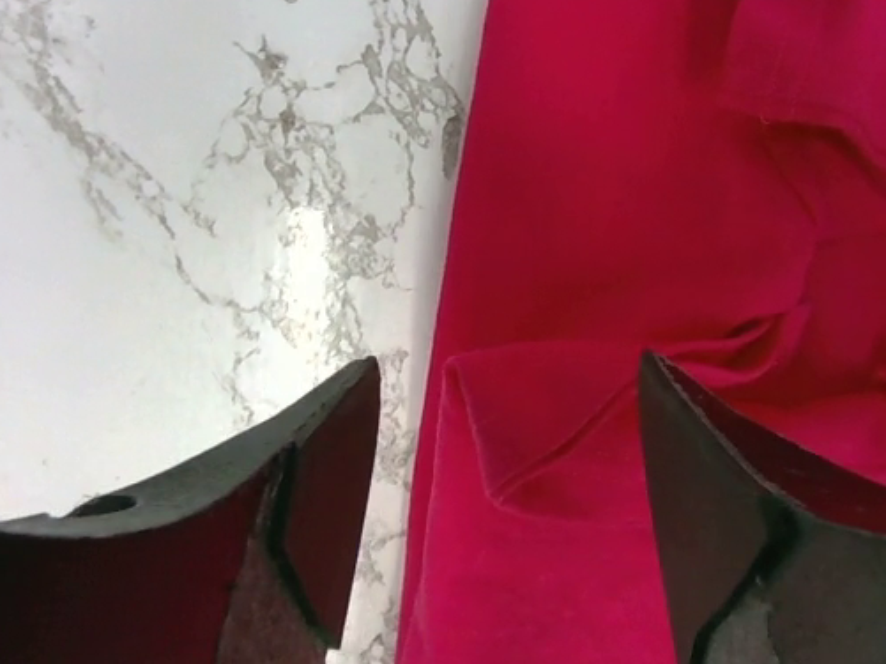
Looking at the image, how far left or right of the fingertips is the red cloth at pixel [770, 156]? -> 7.6 centimetres to the right
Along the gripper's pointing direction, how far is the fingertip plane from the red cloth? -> 7.6 centimetres
